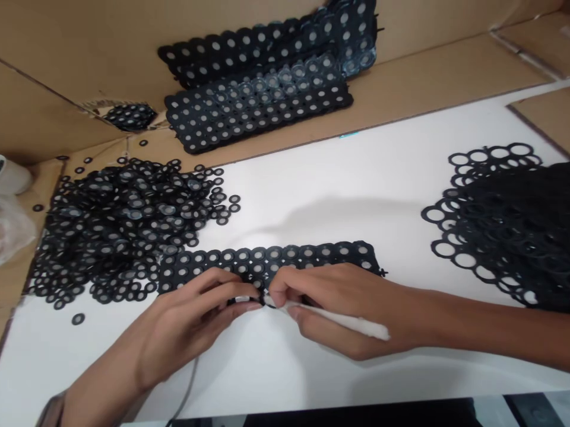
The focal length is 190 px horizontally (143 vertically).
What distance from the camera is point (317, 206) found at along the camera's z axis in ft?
0.871

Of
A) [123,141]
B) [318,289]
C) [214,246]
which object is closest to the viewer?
[318,289]

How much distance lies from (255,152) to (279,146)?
43 mm

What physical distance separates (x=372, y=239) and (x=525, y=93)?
35.1 centimetres

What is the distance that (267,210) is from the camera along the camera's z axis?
0.929 ft

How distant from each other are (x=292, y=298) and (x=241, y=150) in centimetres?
30.8

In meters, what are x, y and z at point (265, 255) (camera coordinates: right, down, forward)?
(-0.025, 0.074, 0.256)

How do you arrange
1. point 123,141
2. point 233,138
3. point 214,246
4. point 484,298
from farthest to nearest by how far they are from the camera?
point 123,141, point 233,138, point 214,246, point 484,298

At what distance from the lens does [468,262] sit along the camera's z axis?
0.202 meters

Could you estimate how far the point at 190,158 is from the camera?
351mm

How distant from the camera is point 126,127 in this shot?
1.314 ft

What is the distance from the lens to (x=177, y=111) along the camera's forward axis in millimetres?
326

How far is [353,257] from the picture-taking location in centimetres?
23.0

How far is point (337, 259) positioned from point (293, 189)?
0.475 feet

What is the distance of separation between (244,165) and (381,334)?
0.323 meters

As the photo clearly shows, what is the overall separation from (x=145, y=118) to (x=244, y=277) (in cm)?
46.3

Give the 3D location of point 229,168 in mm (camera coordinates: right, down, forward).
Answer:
(-93, -102, 327)

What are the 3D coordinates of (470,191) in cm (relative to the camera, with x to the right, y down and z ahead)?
(23.0, -3.6, 22.3)

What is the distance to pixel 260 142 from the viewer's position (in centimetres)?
32.9

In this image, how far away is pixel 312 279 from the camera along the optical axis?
163 mm

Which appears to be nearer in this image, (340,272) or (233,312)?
(340,272)

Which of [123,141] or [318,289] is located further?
[123,141]

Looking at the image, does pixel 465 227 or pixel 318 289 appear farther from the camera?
pixel 465 227
